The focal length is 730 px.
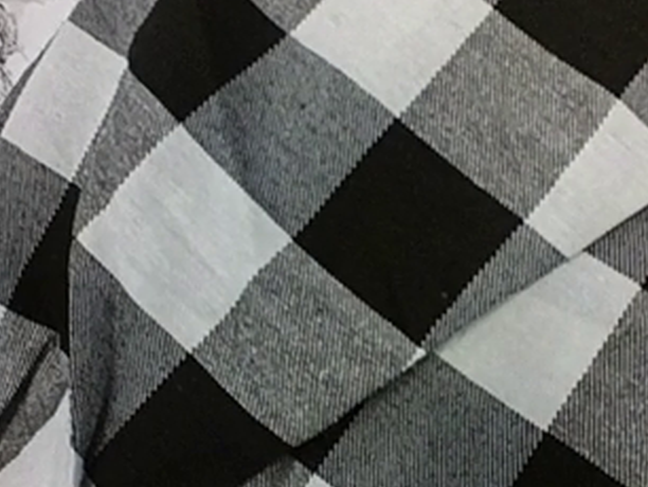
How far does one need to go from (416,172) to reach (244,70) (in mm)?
50

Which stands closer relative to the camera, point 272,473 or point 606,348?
point 606,348

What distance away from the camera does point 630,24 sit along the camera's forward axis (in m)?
0.15

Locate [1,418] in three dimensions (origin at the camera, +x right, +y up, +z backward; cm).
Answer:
(-8.6, -4.5, -17.7)

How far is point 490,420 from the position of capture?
0.504 ft

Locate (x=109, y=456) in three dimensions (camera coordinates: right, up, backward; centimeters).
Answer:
(-5.0, -4.8, -15.9)

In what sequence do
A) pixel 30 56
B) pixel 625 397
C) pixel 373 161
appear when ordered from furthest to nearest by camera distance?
1. pixel 30 56
2. pixel 373 161
3. pixel 625 397

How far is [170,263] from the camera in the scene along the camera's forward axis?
0.16 metres

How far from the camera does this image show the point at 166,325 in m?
0.16

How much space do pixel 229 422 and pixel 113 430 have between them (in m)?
0.03

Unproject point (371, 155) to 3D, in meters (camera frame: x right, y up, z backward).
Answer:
(0.011, 0.020, -0.165)

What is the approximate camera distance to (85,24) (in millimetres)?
191

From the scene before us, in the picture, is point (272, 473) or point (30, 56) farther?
point (30, 56)

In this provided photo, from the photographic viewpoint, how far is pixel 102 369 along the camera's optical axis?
0.526 feet

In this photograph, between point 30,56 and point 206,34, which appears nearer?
point 206,34

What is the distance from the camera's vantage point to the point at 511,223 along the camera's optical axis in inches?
6.18

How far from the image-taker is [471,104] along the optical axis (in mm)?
164

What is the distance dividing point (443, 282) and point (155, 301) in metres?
0.07

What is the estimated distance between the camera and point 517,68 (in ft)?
0.53

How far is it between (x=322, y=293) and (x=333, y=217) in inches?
0.69

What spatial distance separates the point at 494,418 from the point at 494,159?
0.06 m

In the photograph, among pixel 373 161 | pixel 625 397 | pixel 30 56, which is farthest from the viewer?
pixel 30 56

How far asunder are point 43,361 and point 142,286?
44 mm
